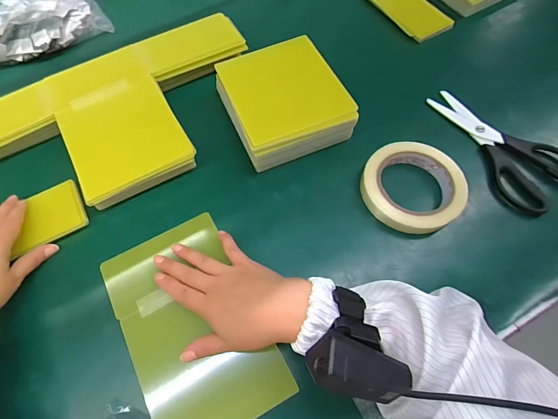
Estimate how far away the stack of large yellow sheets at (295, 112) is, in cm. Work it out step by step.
Edges: (231, 121), (340, 81)
Physical span: about 15.2 cm
Span in pixels = sqrt((340 - 231)^2 + (121 - 81)^2) = 116 px
Focal length: about 330 px
Distance from the camera = focal length * physical span / span in pixels = 330 * 15.2 / 116 = 43.2 cm
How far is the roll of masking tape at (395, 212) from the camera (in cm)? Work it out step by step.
Edges: (359, 187), (468, 187)
Physical span: about 12.7 cm
Span in pixels = 468 - 359 = 109 px
Distance from the camera = focal length * physical span / span in pixels = 330 * 12.7 / 109 = 38.4 cm
